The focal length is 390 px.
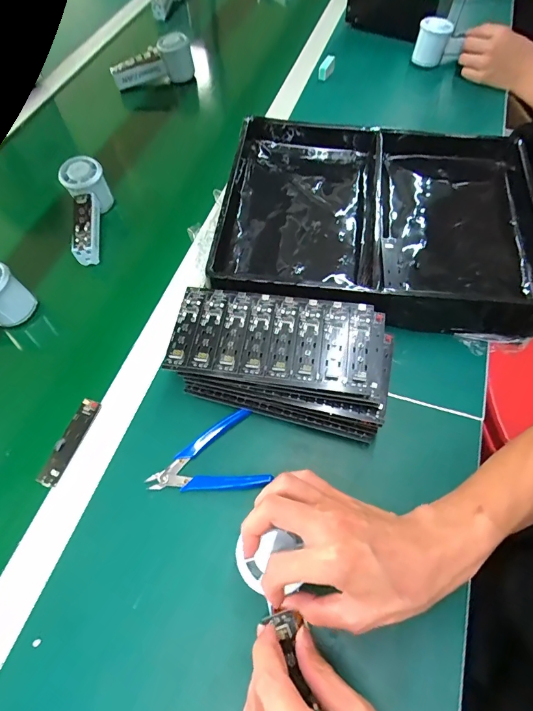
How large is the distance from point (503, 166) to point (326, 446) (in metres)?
0.459

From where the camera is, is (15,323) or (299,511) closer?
(299,511)

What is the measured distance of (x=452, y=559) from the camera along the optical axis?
0.261 meters

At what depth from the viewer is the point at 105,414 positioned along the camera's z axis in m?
0.416

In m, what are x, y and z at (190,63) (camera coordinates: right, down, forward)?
(-0.148, -0.564, 0.761)

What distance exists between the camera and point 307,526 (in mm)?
269

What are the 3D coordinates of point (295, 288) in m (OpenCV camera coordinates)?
(0.030, -0.071, 0.415)

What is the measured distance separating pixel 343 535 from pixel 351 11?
1055 millimetres

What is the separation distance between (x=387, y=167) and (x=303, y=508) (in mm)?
478

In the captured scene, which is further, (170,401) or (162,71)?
(162,71)

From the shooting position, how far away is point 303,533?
0.270m

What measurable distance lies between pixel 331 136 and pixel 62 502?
569mm

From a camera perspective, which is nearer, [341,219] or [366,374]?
[366,374]

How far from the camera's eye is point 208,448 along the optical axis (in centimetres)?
40.1

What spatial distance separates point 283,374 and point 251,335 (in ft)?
0.181

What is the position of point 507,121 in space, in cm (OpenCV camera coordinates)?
(48.0, -46.6, 78.5)

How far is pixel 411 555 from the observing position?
0.859 ft

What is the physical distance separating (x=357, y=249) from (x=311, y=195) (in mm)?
107

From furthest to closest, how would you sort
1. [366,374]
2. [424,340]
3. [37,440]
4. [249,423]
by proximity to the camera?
[37,440]
[424,340]
[249,423]
[366,374]

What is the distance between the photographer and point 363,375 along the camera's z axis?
1.194 ft

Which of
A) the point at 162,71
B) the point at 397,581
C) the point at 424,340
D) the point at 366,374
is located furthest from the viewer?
the point at 162,71

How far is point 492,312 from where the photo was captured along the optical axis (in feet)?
1.348

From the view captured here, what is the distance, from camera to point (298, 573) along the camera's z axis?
252 millimetres
